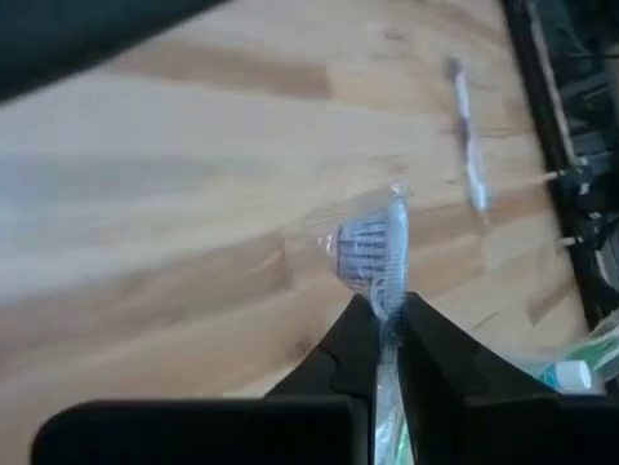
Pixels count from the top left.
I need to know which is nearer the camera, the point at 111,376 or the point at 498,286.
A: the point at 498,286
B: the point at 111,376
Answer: B
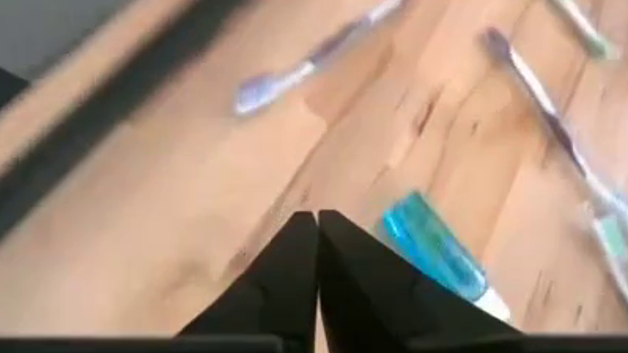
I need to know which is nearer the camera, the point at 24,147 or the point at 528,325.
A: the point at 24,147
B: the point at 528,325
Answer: A
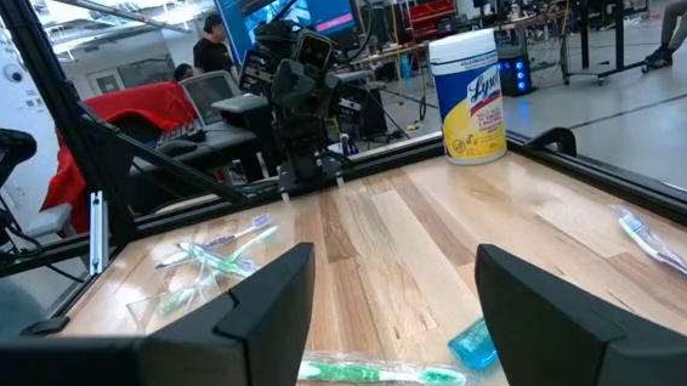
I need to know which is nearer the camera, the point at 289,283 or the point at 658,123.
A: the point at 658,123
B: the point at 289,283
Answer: B
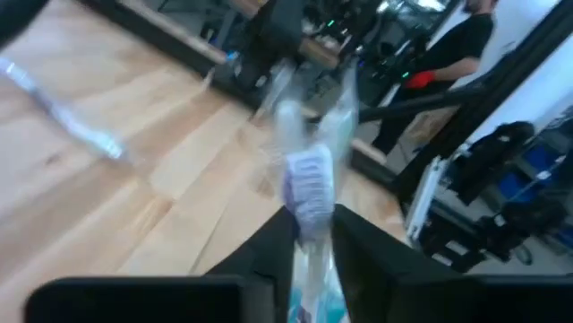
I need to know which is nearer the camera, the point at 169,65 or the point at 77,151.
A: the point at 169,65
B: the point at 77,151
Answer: B
